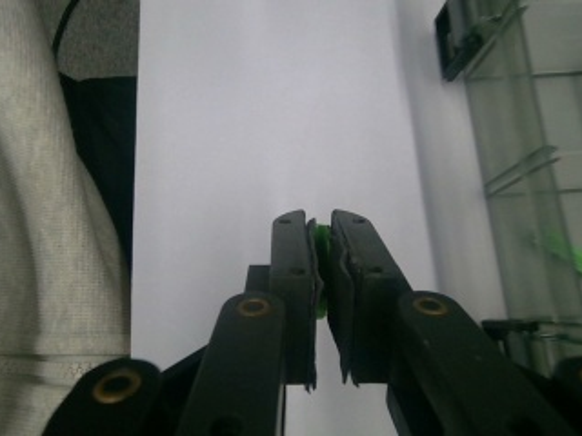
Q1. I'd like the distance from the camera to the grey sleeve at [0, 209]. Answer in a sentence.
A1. Seen from the camera, the grey sleeve at [0, 209] lies at a depth of 0.182 meters.

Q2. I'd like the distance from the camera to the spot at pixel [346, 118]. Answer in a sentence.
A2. Seen from the camera, the spot at pixel [346, 118] lies at a depth of 0.157 meters.

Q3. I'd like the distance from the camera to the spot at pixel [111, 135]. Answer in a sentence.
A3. Seen from the camera, the spot at pixel [111, 135] lies at a depth of 0.234 meters.

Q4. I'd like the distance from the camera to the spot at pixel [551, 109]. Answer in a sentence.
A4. Seen from the camera, the spot at pixel [551, 109] lies at a depth of 0.158 meters.

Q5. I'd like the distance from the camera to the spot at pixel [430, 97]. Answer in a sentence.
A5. Seen from the camera, the spot at pixel [430, 97] lies at a depth of 0.159 meters.

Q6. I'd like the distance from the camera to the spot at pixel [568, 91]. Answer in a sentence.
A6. Seen from the camera, the spot at pixel [568, 91] lies at a depth of 0.159 meters.

